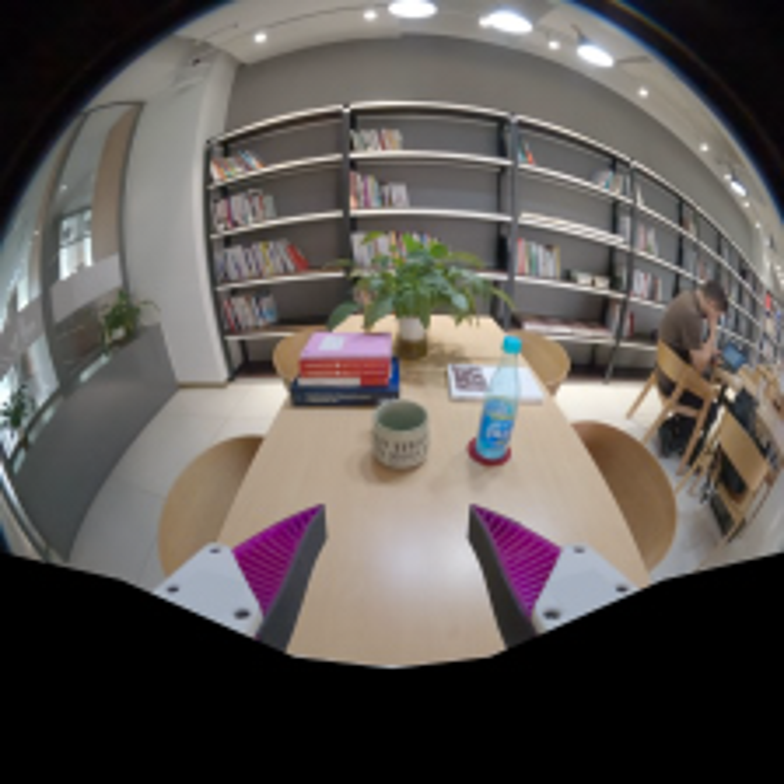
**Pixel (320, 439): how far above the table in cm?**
about 0.0cm

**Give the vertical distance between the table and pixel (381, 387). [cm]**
about 4.7cm

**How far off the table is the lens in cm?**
about 39.8cm

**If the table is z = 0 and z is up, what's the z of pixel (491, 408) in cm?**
about 11.2cm

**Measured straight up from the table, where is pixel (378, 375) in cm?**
about 7.4cm

